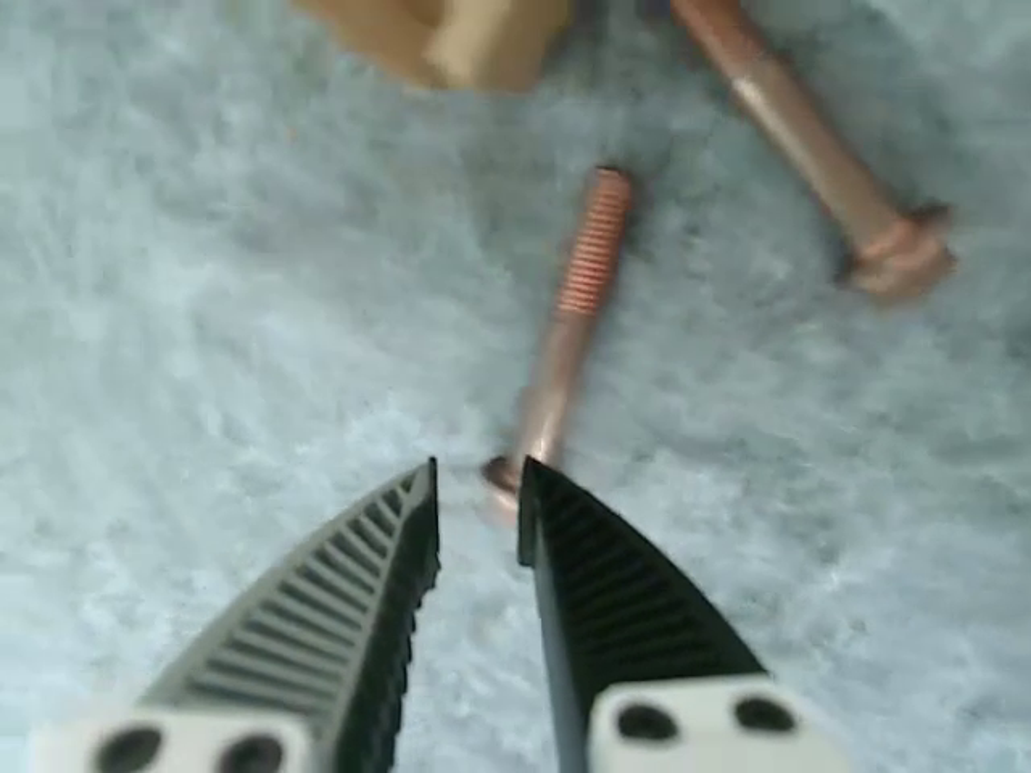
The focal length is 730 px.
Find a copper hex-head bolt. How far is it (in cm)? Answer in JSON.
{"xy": [588, 274], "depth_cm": 15.1}
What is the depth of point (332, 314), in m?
0.17
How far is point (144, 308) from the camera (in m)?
0.18
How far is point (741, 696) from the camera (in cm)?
7.7
